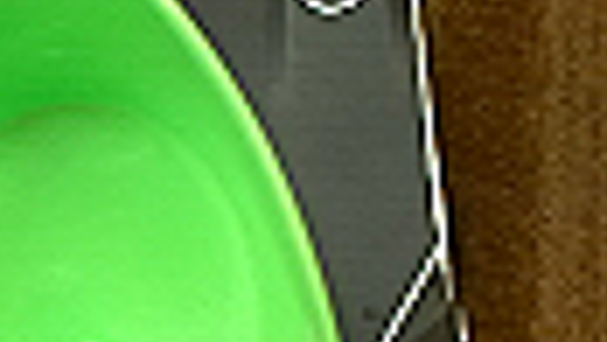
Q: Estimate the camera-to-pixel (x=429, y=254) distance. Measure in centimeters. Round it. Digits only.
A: 46
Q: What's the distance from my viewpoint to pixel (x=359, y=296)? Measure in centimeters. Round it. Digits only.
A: 45
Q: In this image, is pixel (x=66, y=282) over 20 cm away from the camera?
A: No
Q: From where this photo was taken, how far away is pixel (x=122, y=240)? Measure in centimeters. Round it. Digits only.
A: 16
